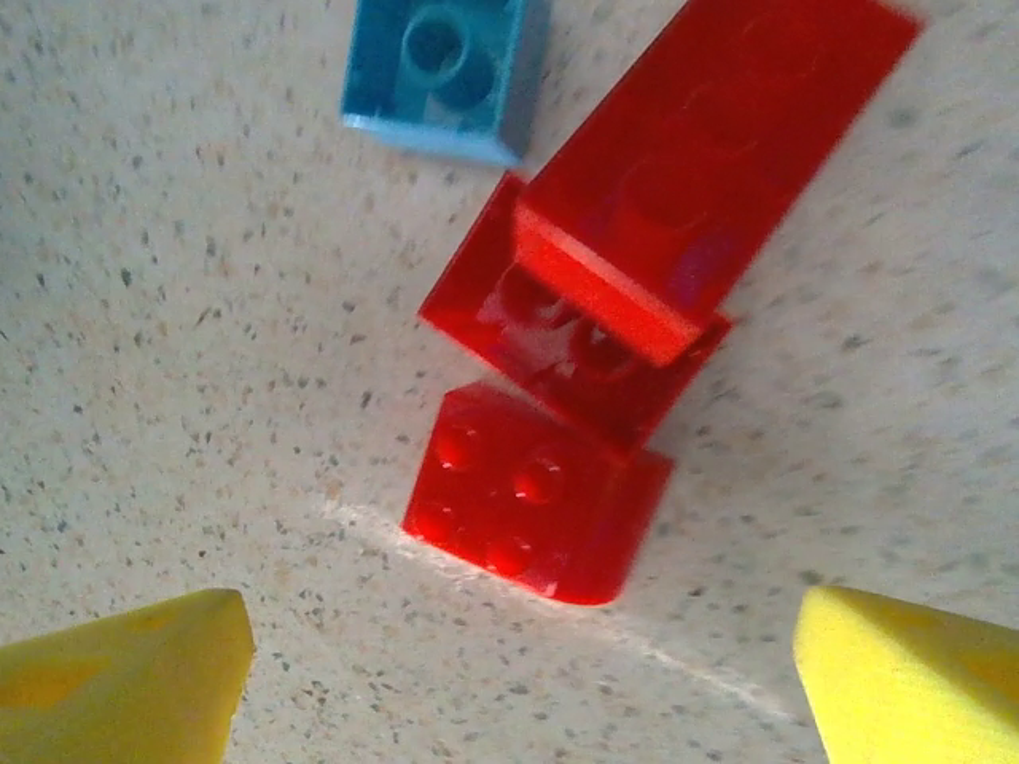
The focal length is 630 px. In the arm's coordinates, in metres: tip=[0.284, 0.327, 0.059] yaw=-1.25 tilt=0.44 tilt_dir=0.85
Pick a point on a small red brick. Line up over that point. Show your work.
Small red brick: at (534, 498)
Going straight down, the gripper lands at: (553, 556)
Gap right in the image ~ -0.004 m
Gap up in the image ~ 0.011 m
Image right, in the arm's axes = (cos(yaw), sin(yaw)) = (cos(-1.25), sin(-1.25)) = (0.315, -0.949)
Image up, in the arm's axes = (-sin(yaw), cos(yaw)) = (0.949, 0.315)
Move = gap right * image right + gap up * image up = -0.004 * (0.315, -0.949) + 0.011 * (0.949, 0.315) = (0.009, 0.007) m
New position = tip + move = (0.284, 0.327) + (0.009, 0.007) = (0.293, 0.334) m
Length of the move = sqrt(0.009**2 + 0.007**2) = 0.011 m
Already lined up (within 0.02 m)? 0.011 < 0.02, so yes
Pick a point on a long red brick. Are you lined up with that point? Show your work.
Long red brick: at (717, 159)
Going straight down, the gripper lands at: (553, 556)
Gap right in the image ~ 0.027 m
Gap up in the image ~ 0.067 m
Image right, in the arm's axes = (cos(yaw), sin(yaw)) = (cos(-1.25), sin(-1.25)) = (0.315, -0.949)
Image up, in the arm's axes = (-sin(yaw), cos(yaw)) = (0.949, 0.315)
Move = gap right * image right + gap up * image up = 0.027 * (0.315, -0.949) + 0.067 * (0.949, 0.315) = (0.072, -0.005) m
New position = tip + move = (0.284, 0.327) + (0.072, -0.005) = (0.356, 0.322) m
Length of the move = sqrt(0.072**2 + (-0.005)**2) = 0.072 m
Lined up (within 0.02 m)? 0.072 >= 0.02, so no
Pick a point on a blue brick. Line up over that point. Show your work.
Blue brick: at (448, 72)
Going straight down, the gripper lands at: (553, 556)
Gap right in the image ~ -0.019 m
Gap up in the image ~ 0.089 m
Image right, in the arm's axes = (cos(yaw), sin(yaw)) = (cos(-1.25), sin(-1.25)) = (0.315, -0.949)
Image up, in the arm's axes = (-sin(yaw), cos(yaw)) = (0.949, 0.315)
Move = gap right * image right + gap up * image up = -0.019 * (0.315, -0.949) + 0.089 * (0.949, 0.315) = (0.078, 0.046) m
New position = tip + move = (0.284, 0.327) + (0.078, 0.046) = (0.362, 0.373) m
Length of the move = sqrt(0.078**2 + 0.046**2) = 0.091 m
Already lined up (within 0.02 m)? 0.091 >= 0.02, so no
